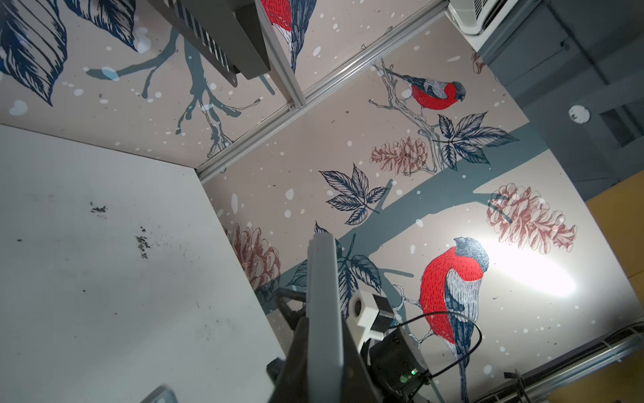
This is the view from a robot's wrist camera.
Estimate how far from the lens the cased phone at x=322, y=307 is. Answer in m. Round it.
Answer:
I'd estimate 0.08 m.
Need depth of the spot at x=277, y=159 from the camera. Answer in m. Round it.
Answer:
Close to 0.77 m.
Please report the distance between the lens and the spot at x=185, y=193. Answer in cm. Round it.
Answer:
Close to 64 cm.
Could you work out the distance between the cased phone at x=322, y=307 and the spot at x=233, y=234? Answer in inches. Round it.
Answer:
I get 31 in.
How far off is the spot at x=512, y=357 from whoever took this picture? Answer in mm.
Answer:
Its depth is about 651 mm.
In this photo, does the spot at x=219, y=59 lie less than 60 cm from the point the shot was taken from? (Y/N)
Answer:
Y.
